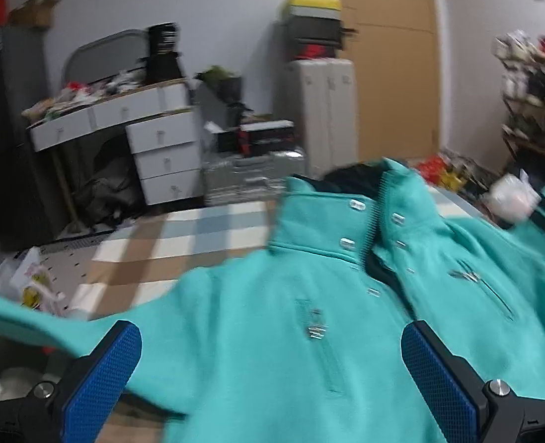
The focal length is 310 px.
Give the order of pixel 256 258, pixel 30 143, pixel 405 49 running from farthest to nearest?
1. pixel 405 49
2. pixel 30 143
3. pixel 256 258

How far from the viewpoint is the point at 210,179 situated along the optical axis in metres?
1.262

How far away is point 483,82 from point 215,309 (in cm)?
211.5

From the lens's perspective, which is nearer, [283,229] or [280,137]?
[283,229]

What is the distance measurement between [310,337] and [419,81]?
220.4 centimetres

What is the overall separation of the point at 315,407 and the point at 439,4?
252.9 centimetres

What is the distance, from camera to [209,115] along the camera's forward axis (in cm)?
165.4

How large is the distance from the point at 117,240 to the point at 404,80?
2.084 meters

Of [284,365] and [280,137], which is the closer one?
[284,365]

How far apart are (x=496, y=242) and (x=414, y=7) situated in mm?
2095

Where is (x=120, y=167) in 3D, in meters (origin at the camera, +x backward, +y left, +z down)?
(-1.522, 0.830, -0.305)

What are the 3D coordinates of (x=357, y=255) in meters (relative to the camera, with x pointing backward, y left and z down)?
(-0.365, -0.105, 0.041)

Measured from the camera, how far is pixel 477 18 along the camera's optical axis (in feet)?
4.314

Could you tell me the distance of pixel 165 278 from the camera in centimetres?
38.0

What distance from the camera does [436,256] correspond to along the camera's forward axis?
0.362m

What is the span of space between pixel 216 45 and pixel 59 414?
6.217ft

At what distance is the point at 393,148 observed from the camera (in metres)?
2.069

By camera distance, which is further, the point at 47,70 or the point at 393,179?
the point at 47,70

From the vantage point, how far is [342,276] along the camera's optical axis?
336mm

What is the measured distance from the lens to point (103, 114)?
1231 mm

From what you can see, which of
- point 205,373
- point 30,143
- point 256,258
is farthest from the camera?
point 30,143

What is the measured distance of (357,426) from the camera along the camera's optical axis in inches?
6.98

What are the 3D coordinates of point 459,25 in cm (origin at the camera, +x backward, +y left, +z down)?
(-151.4, -129.8, -139.0)
